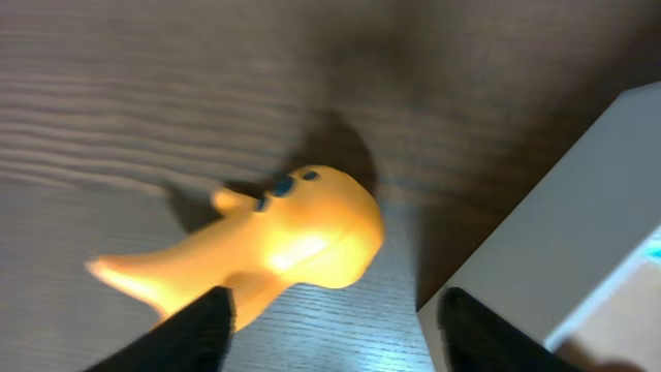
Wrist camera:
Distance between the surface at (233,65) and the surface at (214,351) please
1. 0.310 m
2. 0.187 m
2
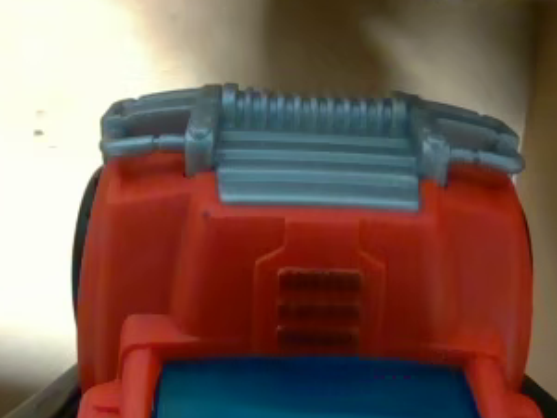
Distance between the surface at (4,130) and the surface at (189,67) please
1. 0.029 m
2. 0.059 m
2
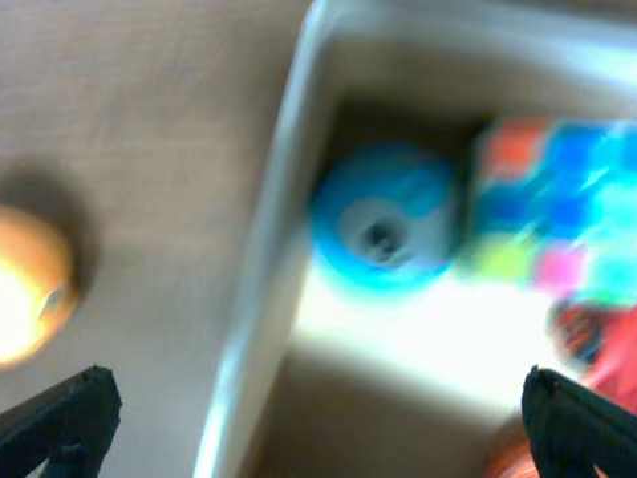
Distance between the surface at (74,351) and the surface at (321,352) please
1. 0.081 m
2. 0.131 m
2
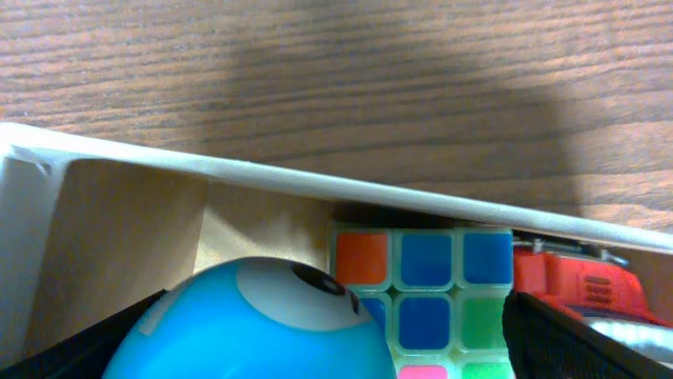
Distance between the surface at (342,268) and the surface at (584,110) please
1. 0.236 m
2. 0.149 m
2
